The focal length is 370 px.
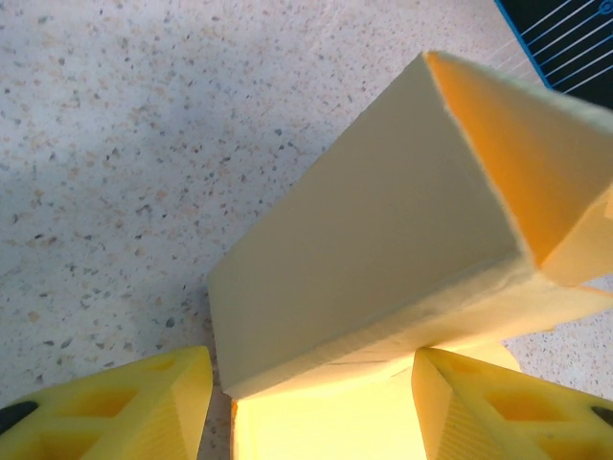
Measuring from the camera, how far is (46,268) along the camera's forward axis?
0.117 m

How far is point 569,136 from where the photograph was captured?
0.174ft

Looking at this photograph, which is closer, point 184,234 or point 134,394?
point 134,394

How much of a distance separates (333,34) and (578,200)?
244 mm

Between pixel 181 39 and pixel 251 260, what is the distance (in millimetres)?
128

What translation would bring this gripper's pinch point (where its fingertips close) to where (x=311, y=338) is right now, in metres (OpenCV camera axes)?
(0.000, -0.009, -0.006)

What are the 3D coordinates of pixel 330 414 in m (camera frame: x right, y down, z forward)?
(0.010, 0.076, 0.153)

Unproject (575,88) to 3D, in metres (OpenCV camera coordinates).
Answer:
(0.406, -0.213, 0.557)

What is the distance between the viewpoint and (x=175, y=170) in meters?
0.155

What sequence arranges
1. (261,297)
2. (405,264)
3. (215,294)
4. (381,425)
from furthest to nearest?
(381,425) > (215,294) > (261,297) > (405,264)

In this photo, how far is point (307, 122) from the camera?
211 mm

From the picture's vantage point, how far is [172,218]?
0.147 meters

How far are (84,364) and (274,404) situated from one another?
6.7 cm

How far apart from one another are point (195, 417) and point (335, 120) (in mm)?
184

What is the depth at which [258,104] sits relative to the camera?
19.4cm

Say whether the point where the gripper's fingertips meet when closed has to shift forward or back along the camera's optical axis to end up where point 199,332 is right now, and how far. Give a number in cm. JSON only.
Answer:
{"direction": "forward", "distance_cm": 4.6}

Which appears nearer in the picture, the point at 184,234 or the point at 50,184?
the point at 50,184

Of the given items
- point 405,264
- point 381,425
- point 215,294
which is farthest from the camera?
point 381,425

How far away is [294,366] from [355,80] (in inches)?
8.37

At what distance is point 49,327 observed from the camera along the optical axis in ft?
0.370

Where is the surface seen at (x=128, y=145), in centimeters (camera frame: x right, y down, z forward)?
(-7.0, -3.3, 14.7)

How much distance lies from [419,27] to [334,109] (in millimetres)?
184

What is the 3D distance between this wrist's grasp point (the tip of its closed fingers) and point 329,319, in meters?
0.018

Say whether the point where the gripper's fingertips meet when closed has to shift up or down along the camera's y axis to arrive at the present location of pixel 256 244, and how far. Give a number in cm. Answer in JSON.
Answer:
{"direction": "up", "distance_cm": 3.0}

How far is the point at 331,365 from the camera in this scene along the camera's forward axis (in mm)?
92

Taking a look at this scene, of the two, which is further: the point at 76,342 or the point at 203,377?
the point at 76,342

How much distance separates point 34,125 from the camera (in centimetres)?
12.9
